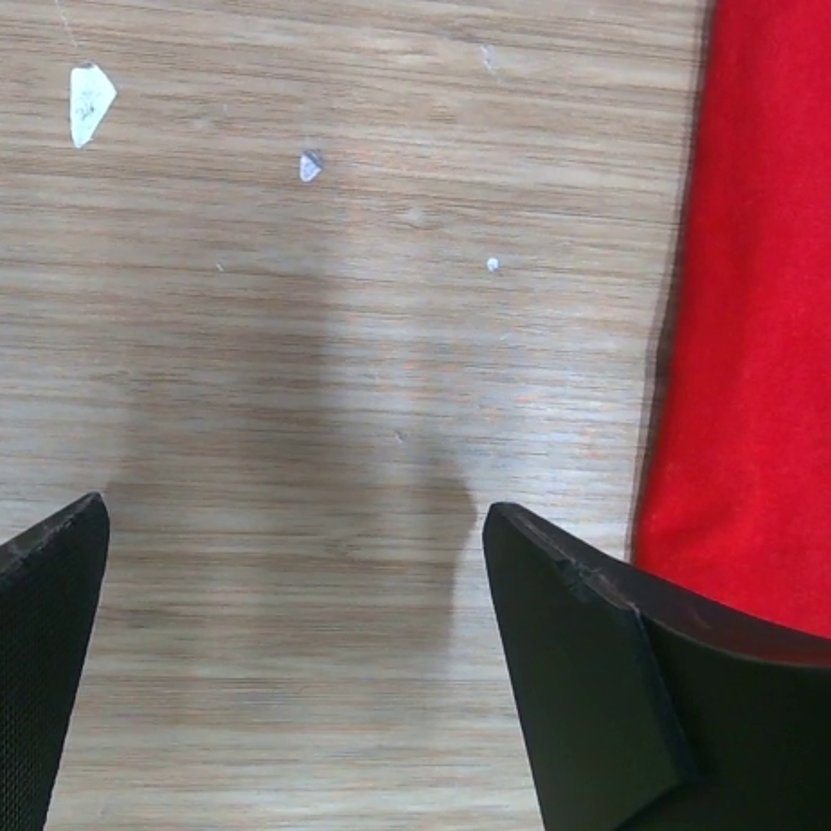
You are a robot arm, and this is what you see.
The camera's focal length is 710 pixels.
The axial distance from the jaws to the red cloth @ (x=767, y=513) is 0.9 cm.
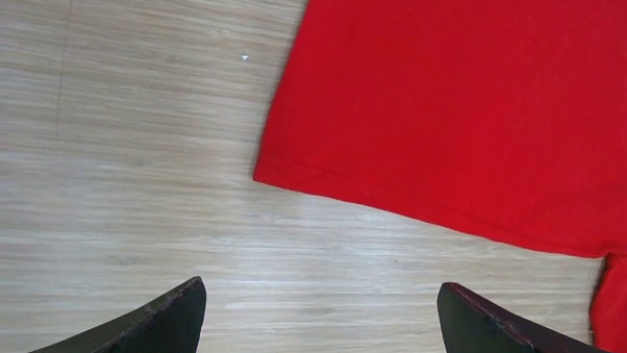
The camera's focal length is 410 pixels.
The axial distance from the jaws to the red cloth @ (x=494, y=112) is 21.2 cm.
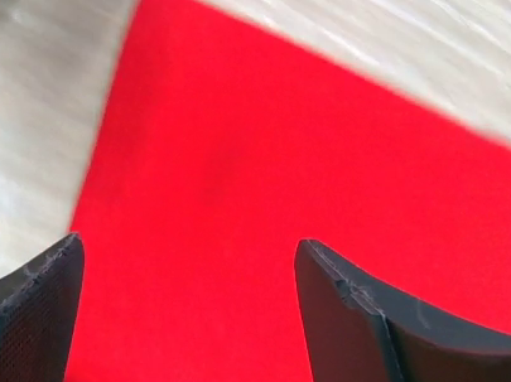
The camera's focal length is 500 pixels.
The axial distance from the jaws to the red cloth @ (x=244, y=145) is 12.0 cm.
